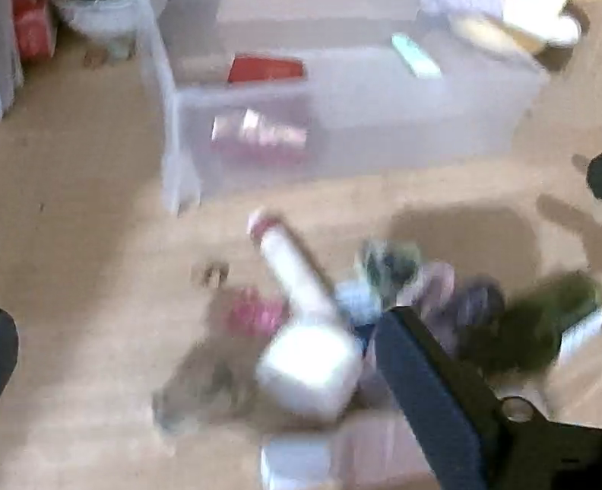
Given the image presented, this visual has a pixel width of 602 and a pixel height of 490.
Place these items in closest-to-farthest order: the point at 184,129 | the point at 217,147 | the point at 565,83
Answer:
the point at 184,129 < the point at 217,147 < the point at 565,83

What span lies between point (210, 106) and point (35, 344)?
0.135 m

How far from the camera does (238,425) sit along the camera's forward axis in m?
0.186

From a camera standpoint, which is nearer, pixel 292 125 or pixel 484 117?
pixel 292 125

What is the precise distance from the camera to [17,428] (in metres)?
0.160

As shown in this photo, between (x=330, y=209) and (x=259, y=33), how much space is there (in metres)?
0.171

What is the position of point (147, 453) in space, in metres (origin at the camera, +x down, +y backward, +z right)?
(0.087, -0.170, -0.058)

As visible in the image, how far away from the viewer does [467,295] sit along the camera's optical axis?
0.216 m

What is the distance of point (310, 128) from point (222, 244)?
0.246ft

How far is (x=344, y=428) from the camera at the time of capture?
18.1 cm

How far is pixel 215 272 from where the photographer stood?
229mm

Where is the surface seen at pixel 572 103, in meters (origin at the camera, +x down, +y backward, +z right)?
(-0.131, -0.413, 0.292)

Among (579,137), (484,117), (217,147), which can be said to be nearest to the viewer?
(217,147)

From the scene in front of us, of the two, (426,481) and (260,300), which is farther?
(260,300)

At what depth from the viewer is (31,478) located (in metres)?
0.150

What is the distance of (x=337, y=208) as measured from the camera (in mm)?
271

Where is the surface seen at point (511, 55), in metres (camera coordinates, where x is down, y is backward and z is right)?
(-0.129, -0.299, 0.162)

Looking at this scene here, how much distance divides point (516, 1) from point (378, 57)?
143 mm

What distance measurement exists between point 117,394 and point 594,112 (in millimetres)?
498

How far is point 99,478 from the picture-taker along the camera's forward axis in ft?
0.522

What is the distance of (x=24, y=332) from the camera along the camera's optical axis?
7.36 inches

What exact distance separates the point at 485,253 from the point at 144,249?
197 millimetres

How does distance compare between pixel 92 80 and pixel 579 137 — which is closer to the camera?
pixel 92 80
